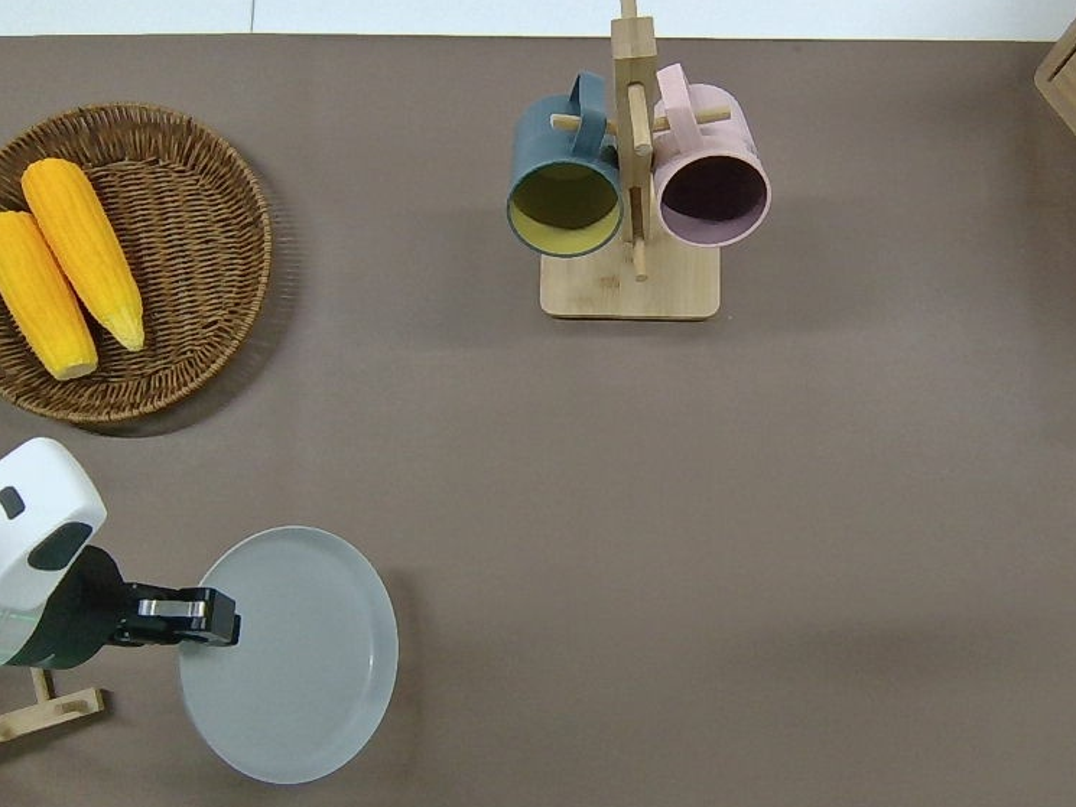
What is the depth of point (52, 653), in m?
0.561
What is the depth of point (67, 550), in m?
0.531
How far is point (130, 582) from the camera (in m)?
0.624
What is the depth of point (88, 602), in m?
0.570
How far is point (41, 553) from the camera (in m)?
0.519
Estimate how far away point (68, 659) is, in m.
0.574
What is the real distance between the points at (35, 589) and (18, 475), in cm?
6.2
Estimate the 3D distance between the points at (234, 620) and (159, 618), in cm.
9.4
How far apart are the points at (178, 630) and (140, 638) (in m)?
0.031
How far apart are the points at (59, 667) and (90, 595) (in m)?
0.051
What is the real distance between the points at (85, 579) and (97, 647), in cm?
4.3
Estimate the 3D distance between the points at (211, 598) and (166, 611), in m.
0.026
